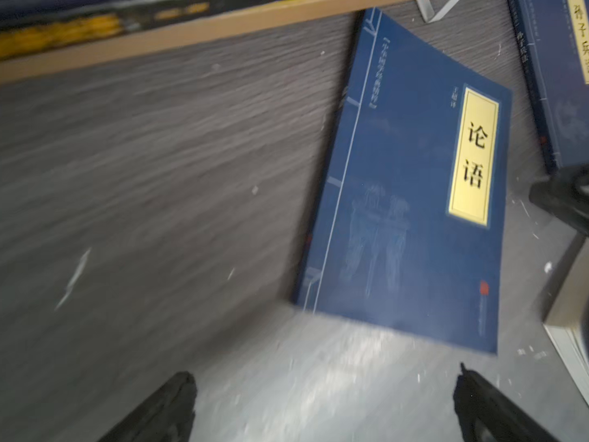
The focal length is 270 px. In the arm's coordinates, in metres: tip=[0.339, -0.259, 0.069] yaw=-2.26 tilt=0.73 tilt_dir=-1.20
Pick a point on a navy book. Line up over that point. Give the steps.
Navy book: pixel (401, 256)
Where the gripper would land: (279, 352)
Gap right in the picture ≈ 0.074 m
Gap up in the picture ≈ 0.048 m
Picture right, in the arm's axes = (cos(yaw), sin(yaw)) = (cos(-2.26), sin(-2.26)) = (-0.636, -0.772)
Picture up, in the arm's axes = (-sin(yaw), cos(yaw)) = (0.772, -0.636)
Move = gap right · picture right + gap up · picture up = 0.074 · (-0.636, -0.772) + 0.048 · (0.772, -0.636) = (-0.010, -0.088) m
Target = tip + move = (0.339, -0.259) + (-0.010, -0.088) = (0.329, -0.347) m
Distance to move = √((-0.010)² + (-0.088)²) = 0.089 m
Already lined up (within 0.02 m)? 0.089 ≥ 0.02, so no
